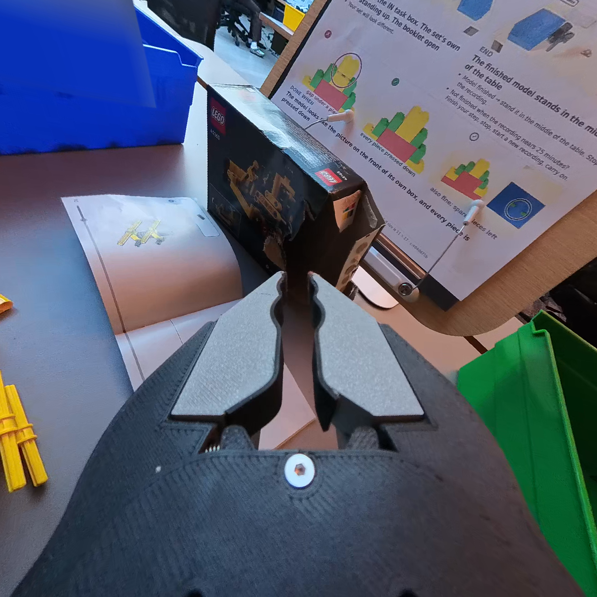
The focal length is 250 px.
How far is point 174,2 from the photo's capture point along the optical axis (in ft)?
3.549

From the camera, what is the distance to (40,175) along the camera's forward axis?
231 millimetres

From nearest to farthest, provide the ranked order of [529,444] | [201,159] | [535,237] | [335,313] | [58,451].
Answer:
[335,313]
[58,451]
[529,444]
[535,237]
[201,159]

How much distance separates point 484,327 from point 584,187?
12.3 cm

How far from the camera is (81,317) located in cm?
17.4

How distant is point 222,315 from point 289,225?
0.126 m

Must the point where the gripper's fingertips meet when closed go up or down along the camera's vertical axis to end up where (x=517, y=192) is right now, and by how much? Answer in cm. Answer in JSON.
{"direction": "up", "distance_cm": 7.2}

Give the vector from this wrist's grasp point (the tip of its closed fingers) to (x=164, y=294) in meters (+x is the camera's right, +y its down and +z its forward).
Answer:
(-0.099, 0.011, 0.034)

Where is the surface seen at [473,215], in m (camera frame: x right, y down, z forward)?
(0.142, -0.068, 0.204)

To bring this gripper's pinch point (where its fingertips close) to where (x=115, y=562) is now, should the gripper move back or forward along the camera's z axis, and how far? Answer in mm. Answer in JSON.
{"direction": "back", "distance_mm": 114}

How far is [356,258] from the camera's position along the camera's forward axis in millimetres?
187

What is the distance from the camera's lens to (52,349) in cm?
15.6

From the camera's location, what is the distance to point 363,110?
23.9 centimetres

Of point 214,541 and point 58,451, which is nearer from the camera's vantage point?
point 214,541

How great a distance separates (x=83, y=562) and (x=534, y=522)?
0.077m

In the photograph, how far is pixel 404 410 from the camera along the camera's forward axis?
0.214 ft

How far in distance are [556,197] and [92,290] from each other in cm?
36.0

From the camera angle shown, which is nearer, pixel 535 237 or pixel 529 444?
pixel 529 444

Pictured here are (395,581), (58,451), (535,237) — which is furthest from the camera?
(535,237)

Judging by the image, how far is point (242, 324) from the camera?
94 millimetres

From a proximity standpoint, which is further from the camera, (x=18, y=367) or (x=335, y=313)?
(x=18, y=367)

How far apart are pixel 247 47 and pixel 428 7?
5.630 metres

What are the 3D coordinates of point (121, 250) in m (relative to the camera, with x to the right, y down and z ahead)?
(-0.129, -0.035, 0.182)

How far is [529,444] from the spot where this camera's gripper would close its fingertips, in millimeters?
181

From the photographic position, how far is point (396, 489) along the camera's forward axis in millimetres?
47

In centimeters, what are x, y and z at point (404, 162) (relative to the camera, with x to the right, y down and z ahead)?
(9.7, -12.5, 23.0)

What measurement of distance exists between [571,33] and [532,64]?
0.087 ft
